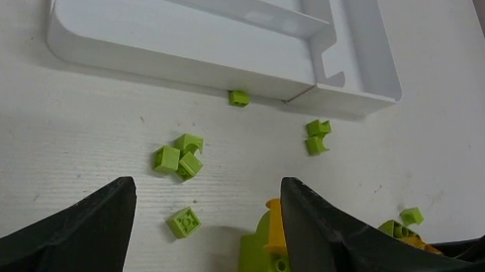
Check whether the lime green brick located at (240, 98) sits less than 500 mm away from the jaw tips. True or false?
true
Exercise: find the lateral displacement from the fingertips to the small green brick located at (184, 222).
Approximately 24 mm left.
The small green brick located at (184, 222) — depth?
Roughly 269 mm from the viewpoint.
